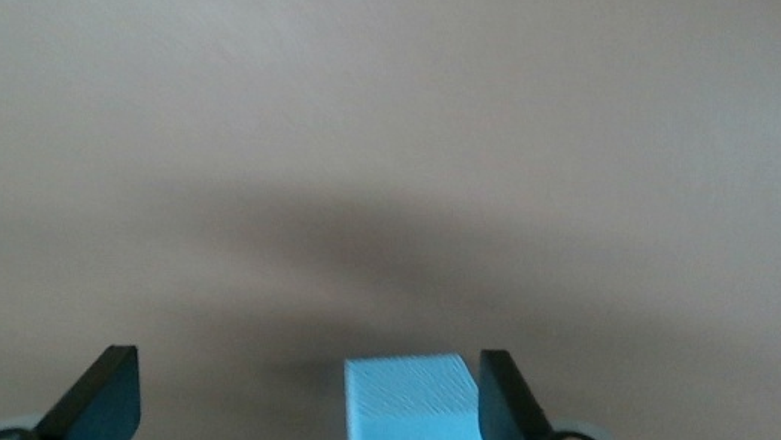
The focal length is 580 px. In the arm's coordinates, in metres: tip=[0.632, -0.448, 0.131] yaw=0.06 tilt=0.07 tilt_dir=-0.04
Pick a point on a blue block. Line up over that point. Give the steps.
Blue block: pixel (410, 406)
Going straight down, the gripper lands at: (310, 238)
Error right in the image: about 0.037 m
Error up in the image: about -0.047 m
Image right, in the arm's axes = (cos(yaw), sin(yaw)) = (cos(0.06), sin(0.06)) = (0.998, 0.060)
Image up, in the arm's axes = (-sin(yaw), cos(yaw)) = (-0.060, 0.998)
Move = error right * image right + error up * image up = 0.037 * (0.998, 0.060) + (-0.047) * (-0.060, 0.998) = (0.040, -0.045) m
New position = tip + move = (0.632, -0.448) + (0.040, -0.045) = (0.672, -0.493) m
Length of the move = sqrt(0.040^2 + (-0.045)^2) = 0.060 m
Lined up to begin with (within 0.02 m)? 0.060 >= 0.02, so no
